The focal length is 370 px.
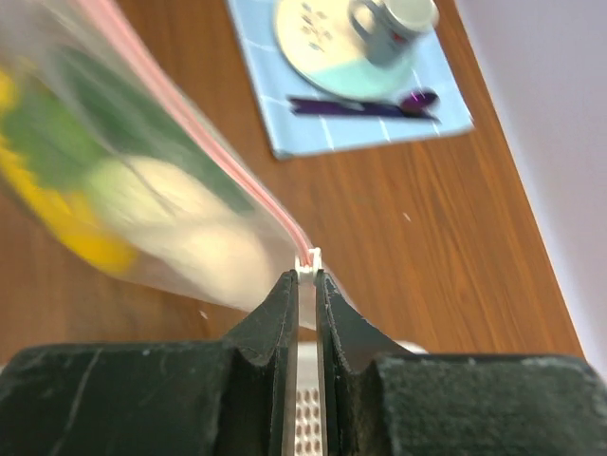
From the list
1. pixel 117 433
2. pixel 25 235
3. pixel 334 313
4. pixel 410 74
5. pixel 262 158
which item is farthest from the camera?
pixel 410 74

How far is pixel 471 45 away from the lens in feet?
1.96

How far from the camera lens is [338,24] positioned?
516mm

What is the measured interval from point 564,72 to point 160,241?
54.3 cm

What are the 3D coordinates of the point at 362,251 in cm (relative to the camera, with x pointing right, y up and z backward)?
(6.2, -2.1, -45.0)

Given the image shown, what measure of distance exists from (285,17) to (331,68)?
0.305 ft

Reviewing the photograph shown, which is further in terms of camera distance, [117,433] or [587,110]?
[587,110]

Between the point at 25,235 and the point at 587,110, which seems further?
the point at 587,110

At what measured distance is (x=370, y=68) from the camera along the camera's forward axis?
1.675ft

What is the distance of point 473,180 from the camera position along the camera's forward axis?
1.720ft

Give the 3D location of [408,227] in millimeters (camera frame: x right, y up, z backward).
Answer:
(124, 8, -476)

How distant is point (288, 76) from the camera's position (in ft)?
1.57

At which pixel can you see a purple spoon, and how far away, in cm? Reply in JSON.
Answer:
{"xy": [379, 104], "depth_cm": 50.8}

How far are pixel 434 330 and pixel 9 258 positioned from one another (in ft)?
1.50

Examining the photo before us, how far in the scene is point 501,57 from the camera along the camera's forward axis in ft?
1.83

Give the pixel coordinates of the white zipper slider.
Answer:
(307, 261)

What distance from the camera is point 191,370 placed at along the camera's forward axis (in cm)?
3.2

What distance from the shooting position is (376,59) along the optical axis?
0.50 meters

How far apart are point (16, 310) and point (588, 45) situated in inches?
26.99
